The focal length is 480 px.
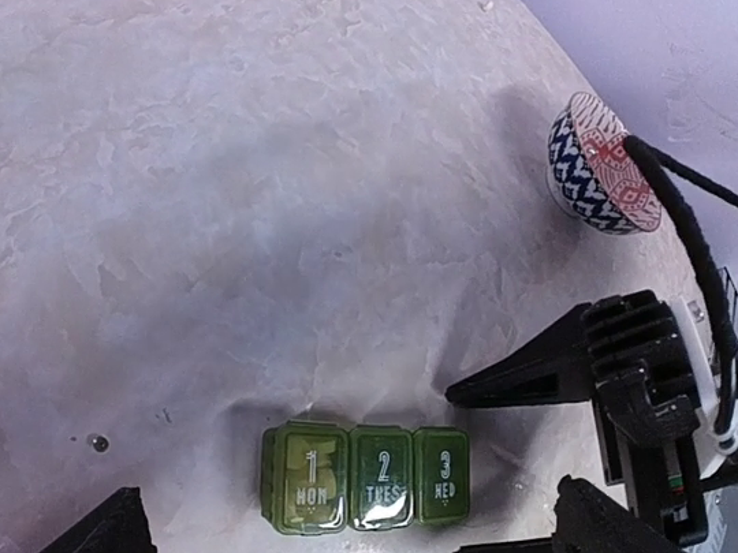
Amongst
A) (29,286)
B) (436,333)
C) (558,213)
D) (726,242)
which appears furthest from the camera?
(726,242)

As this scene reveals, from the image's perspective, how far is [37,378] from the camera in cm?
14.3

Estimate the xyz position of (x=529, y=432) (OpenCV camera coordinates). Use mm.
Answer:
(92, 88, 255)

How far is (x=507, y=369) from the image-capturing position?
0.201 m

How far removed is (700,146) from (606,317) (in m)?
0.566

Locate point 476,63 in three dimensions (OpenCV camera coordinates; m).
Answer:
(0.090, -0.176, 0.367)

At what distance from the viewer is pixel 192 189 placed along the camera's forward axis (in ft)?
0.664

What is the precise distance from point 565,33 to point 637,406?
1.984 feet

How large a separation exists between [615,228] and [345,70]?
21.2 centimetres

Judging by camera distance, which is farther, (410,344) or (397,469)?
(410,344)

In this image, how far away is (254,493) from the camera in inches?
6.73

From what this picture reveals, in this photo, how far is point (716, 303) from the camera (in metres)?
0.098

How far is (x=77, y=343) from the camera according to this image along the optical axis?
0.156 metres

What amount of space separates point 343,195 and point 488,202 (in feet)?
0.354

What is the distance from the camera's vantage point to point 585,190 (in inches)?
11.71

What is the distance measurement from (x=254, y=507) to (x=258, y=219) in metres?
0.125

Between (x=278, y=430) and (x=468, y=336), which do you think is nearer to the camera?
(x=278, y=430)

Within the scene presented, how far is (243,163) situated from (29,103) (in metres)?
0.110

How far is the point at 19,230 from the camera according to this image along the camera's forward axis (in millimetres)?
156

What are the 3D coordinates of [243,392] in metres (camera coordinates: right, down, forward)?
(-0.049, 0.046, 0.183)

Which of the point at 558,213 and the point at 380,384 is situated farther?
the point at 558,213

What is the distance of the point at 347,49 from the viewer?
0.952ft

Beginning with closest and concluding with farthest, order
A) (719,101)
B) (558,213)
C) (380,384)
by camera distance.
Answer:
(380,384), (558,213), (719,101)
